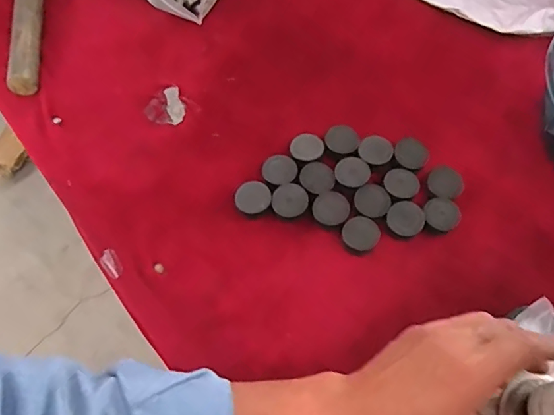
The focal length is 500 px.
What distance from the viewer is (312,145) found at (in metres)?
0.48

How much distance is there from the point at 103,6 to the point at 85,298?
781 mm

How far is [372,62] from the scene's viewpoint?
1.795 ft

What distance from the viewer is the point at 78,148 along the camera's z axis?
1.659 ft

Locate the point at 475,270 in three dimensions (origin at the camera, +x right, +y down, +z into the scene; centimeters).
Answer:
(17.8, 5.6, 44.2)

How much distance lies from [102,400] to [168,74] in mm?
344

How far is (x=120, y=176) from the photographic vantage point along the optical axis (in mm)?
489

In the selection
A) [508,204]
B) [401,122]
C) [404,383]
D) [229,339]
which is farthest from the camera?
[401,122]

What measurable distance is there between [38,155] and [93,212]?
96 millimetres

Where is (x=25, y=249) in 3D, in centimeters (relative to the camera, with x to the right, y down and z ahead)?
(-64.0, 10.8, 128.9)

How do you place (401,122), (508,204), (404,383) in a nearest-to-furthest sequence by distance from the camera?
(404,383)
(508,204)
(401,122)

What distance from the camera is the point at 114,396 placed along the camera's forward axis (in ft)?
1.06

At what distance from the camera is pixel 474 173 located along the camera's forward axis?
485 mm

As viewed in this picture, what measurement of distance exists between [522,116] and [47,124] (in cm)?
48.5

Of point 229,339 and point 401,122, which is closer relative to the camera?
point 229,339

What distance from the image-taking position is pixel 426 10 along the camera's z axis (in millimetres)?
570

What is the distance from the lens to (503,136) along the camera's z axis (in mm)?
500

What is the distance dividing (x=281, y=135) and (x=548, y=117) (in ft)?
0.84

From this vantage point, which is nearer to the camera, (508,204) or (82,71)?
(508,204)

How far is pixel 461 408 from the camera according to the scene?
0.29 meters

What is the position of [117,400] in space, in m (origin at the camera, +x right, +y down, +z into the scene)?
(-0.101, 0.122, 0.322)

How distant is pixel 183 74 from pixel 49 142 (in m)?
0.15

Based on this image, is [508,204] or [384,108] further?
[384,108]
